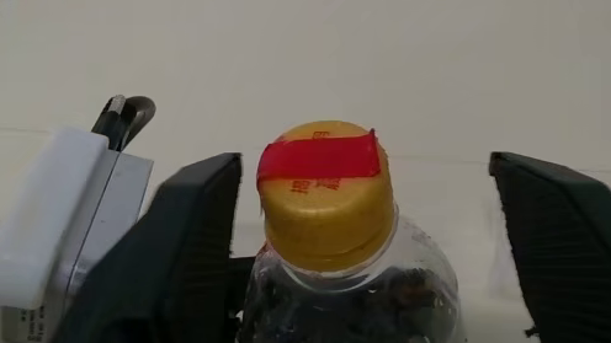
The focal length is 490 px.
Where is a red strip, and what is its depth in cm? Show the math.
Location: (318, 157)
Opposite edges: (258, 167), (377, 153)
Size in pixels = sqrt((377 - 258)^2 + (167 - 153)^2) = 120 px
Real size: about 2.5 cm
Distance from the camera = focal length * real size / size in pixels = 490 * 2.5 / 120 = 10.2 cm
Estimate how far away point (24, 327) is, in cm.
10.4
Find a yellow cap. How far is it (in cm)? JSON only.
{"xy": [327, 225], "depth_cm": 9.4}
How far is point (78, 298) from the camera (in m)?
0.061
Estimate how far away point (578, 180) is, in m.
0.078
